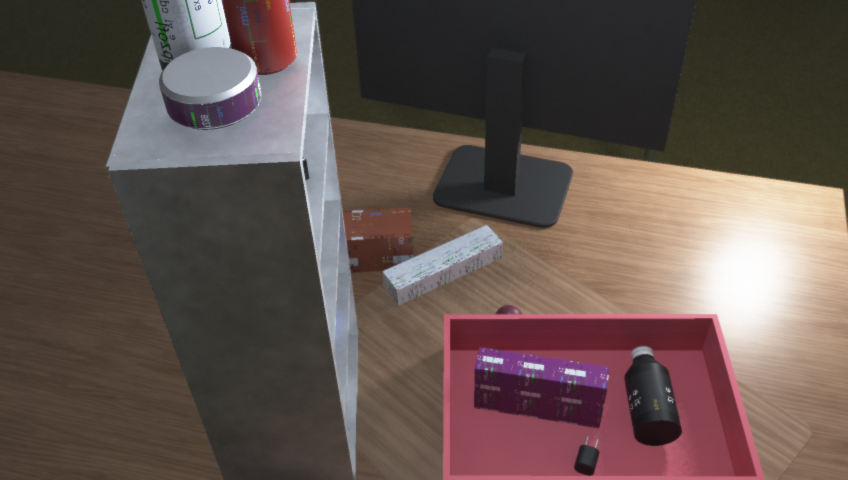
In this image, the monitor at x=526, y=83 is behind the bottle at x=651, y=400 by roughly 0.2 meters.
The camera sees the box at x=442, y=264 at a depth of 1.3 meters.
The distance between the lens and the surface at x=845, y=156 is 2.5 meters.
